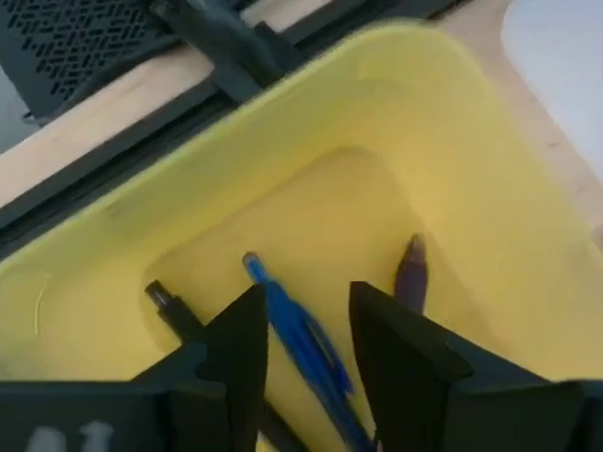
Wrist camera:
[request] If this picture were rotated 180 degrees, would the black pen at (x=168, y=308) end up to the right or left of the purple pen at (x=412, y=269)?
[reply] Right.
[request] Which would a vertical shutter slit moving right-to-left across the frame expose first, the blue pen at (x=298, y=339) or the purple pen at (x=412, y=269)?
[reply] The purple pen.
[request] Rotate the picture so its right edge becomes the top. Is the blue pen at (x=298, y=339) now above or below the black pen at (x=168, y=308)?
[reply] Above.
